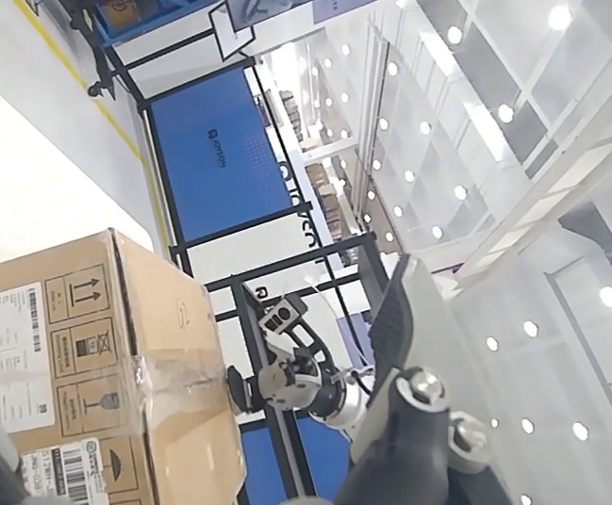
distance camera point (x=34, y=419)
(in m) Reply in plain English. -> It's 0.25 m away.
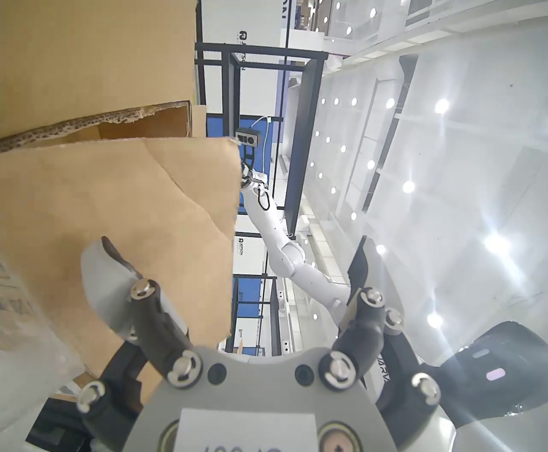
distance camera point (x=375, y=20)
(in m) Reply in plain English. -> It's 3.73 m away.
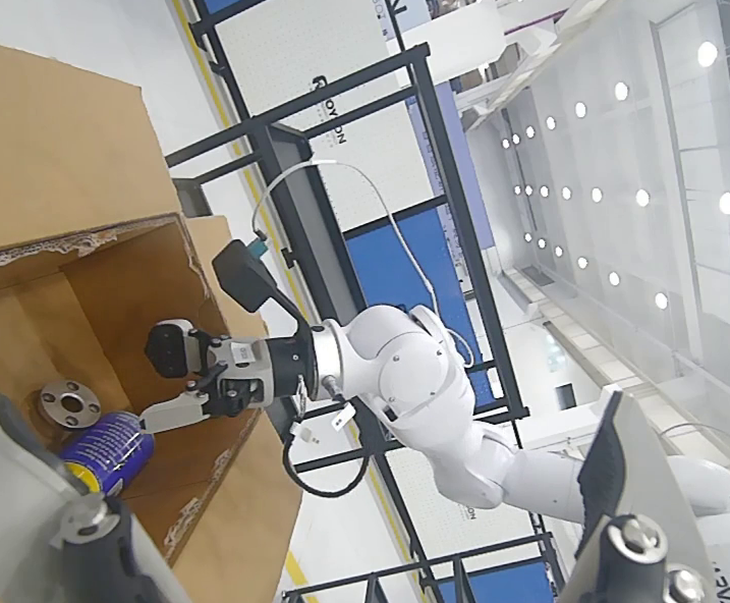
distance camera point (x=671, y=414)
(in m) Reply in plain English. -> It's 5.41 m away.
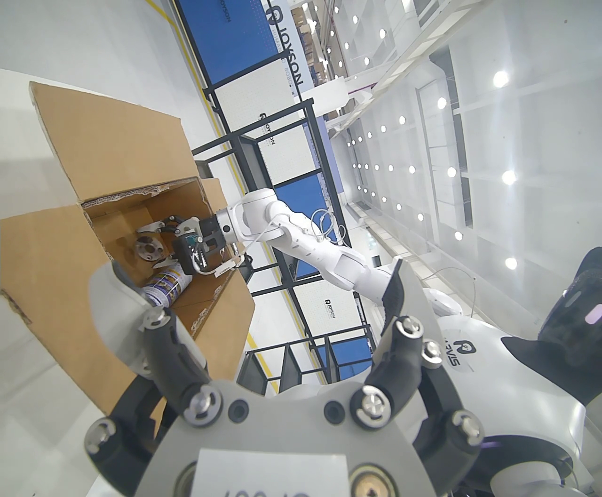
distance camera point (x=454, y=227)
(in m) Reply in plain English. -> It's 4.82 m away.
